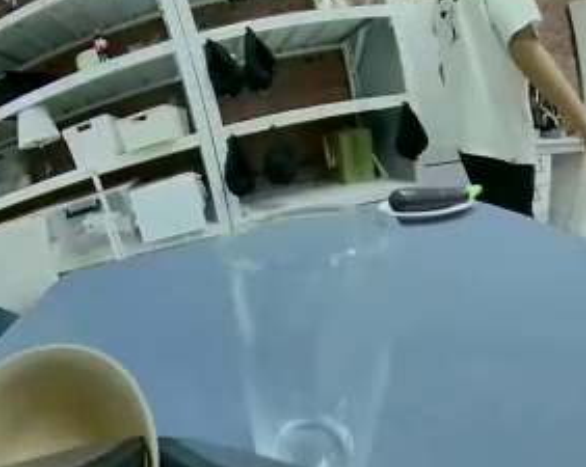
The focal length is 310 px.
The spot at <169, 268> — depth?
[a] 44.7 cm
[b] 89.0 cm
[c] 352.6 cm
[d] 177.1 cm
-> a
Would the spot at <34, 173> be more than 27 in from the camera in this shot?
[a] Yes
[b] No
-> a
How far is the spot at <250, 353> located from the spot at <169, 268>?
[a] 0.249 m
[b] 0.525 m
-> a
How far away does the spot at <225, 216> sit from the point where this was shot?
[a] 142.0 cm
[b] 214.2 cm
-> a
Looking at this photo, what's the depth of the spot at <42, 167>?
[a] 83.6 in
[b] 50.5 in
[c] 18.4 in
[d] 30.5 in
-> b
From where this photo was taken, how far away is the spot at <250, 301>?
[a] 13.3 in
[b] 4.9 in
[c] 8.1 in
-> a
